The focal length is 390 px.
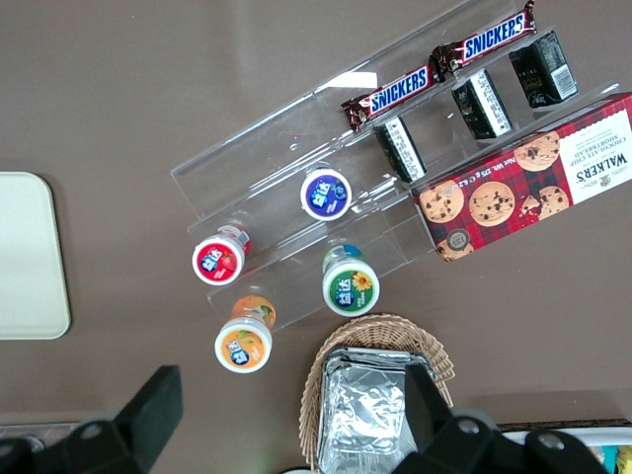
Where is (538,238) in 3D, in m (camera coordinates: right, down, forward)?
(0.330, 0.007, 0.600)

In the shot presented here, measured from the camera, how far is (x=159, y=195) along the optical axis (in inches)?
22.79

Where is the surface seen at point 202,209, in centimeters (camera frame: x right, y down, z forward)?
(-17.6, -3.6, 57.9)

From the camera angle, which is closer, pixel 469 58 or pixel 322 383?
pixel 469 58

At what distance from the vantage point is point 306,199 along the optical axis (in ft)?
1.286

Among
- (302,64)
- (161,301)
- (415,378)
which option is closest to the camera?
(415,378)

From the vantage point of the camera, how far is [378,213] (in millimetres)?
573

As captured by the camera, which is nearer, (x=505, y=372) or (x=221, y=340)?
(x=221, y=340)

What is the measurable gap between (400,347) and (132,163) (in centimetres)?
48.7

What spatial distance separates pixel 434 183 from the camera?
1.330ft

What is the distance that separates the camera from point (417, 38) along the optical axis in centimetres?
53.7

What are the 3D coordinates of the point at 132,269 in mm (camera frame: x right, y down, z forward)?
(-290, 54, 603)

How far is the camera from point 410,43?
0.539 m

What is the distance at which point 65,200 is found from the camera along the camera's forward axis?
22.83 inches

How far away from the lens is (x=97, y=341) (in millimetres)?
629

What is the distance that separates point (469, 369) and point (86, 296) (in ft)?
2.047

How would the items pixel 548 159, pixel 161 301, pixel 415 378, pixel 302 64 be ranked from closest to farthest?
pixel 415 378 < pixel 548 159 < pixel 302 64 < pixel 161 301

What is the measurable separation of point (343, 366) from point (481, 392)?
0.264m

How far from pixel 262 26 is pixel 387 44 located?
0.174 metres

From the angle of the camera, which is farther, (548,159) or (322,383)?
(322,383)

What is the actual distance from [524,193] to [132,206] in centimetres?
51.8

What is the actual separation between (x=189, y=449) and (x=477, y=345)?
512 millimetres

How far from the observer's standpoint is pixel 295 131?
560mm
